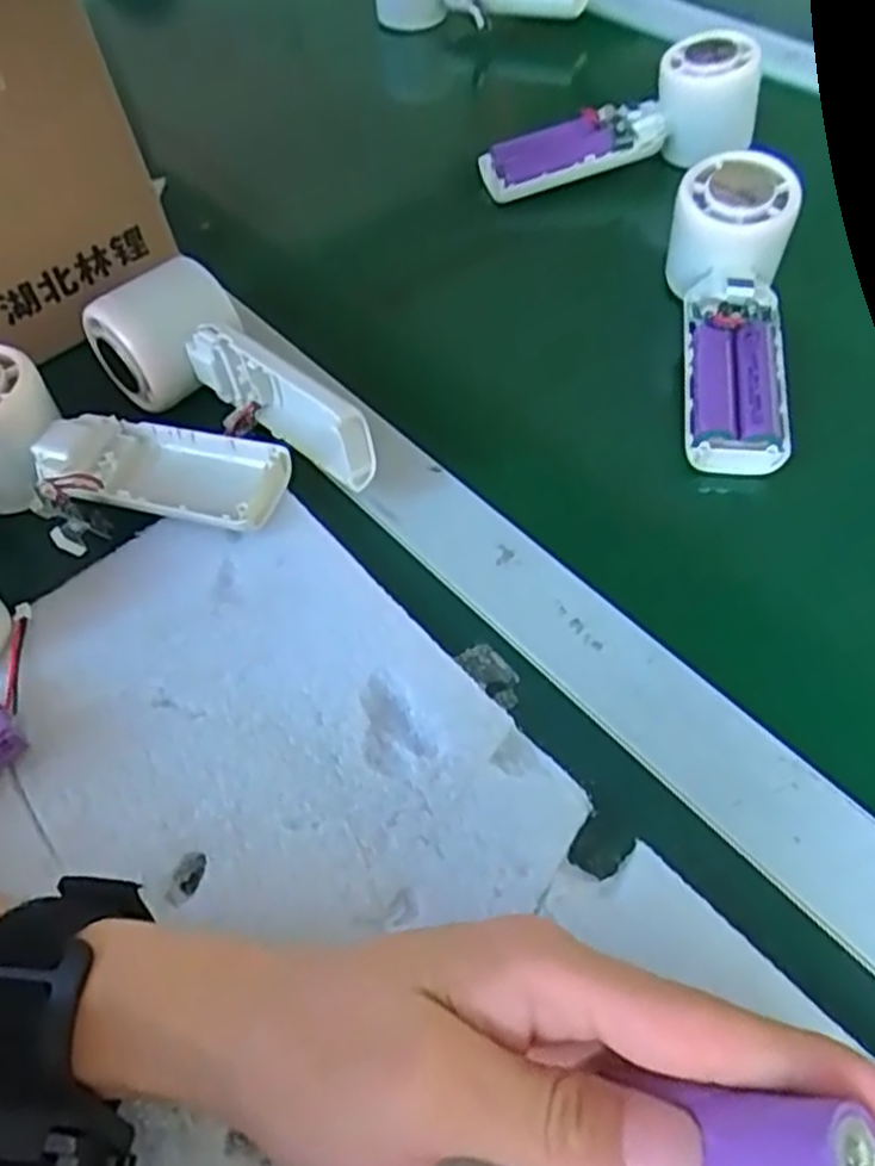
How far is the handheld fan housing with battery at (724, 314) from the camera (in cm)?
40.0
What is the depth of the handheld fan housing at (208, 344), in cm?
38.0
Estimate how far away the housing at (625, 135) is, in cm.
50.9
